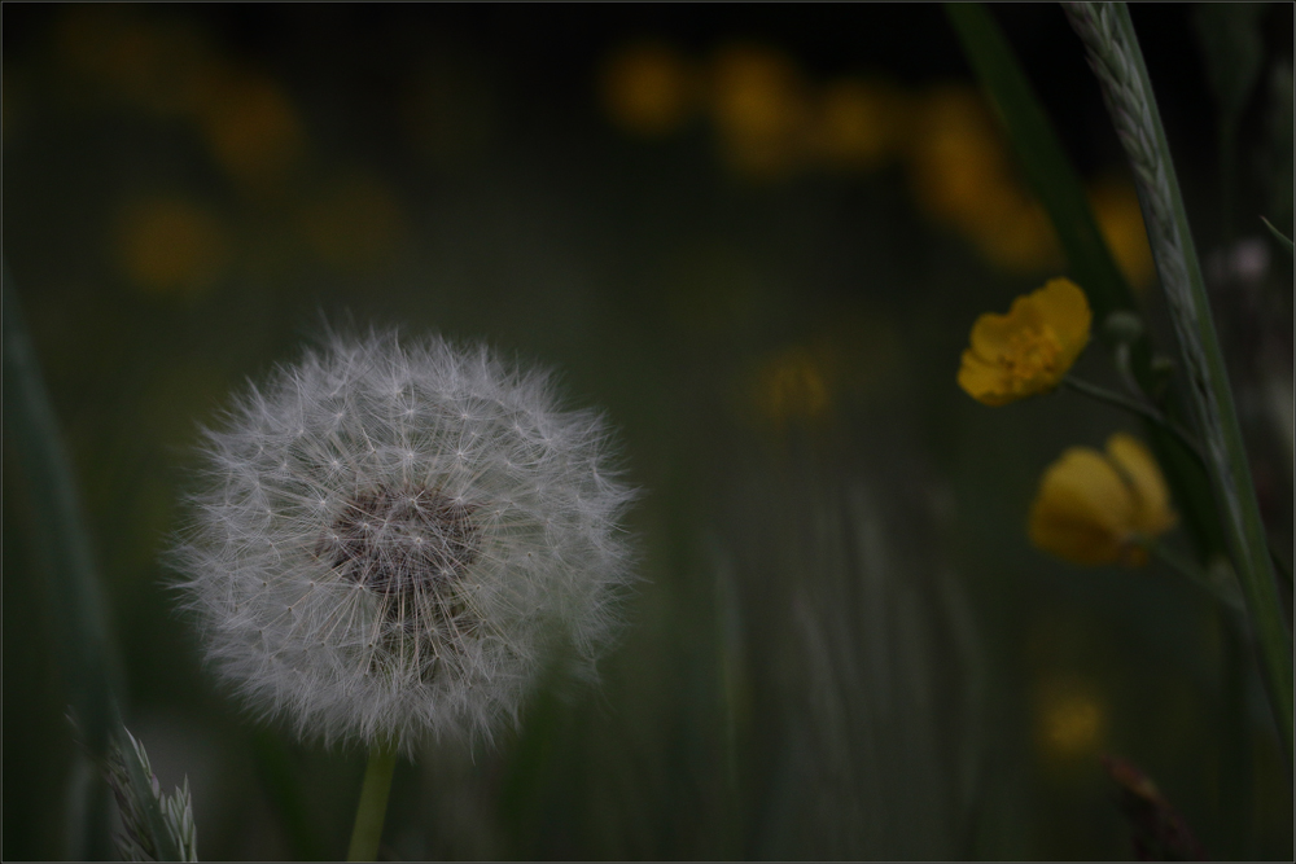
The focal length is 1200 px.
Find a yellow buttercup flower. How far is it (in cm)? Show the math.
Location: (1102, 504)
Endpoints: (1030, 534), (1164, 478)
Size in pixels = √((1164 − 1030)² + (534 − 478)²) = 145 px
True size ≈ 1.7 cm
Distance = focal length × true size / size in pixels = 1200 × 1.7 / 145 = 14.1 cm
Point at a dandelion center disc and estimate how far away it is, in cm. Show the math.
Location: (402, 542)
Endpoints: (319, 544), (478, 539)
Size in pixels = √((478 − 319)² + (544 − 539)²) = 159 px
True size ≈ 1.5 cm
Distance = focal length × true size / size in pixels = 1200 × 1.5 / 159 = 11.3 cm
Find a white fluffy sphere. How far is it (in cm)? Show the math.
Location: (403, 539)
Endpoints: (182, 586), (629, 488)
Size in pixels = √((629 − 182)² + (586 − 488)²) = 458 px
True size ≈ 4.6 cm
Distance = focal length × true size / size in pixels = 1200 × 4.6 / 458 = 12.1 cm
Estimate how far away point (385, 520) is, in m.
0.116
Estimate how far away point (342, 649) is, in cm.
11.5
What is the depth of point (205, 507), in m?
0.121
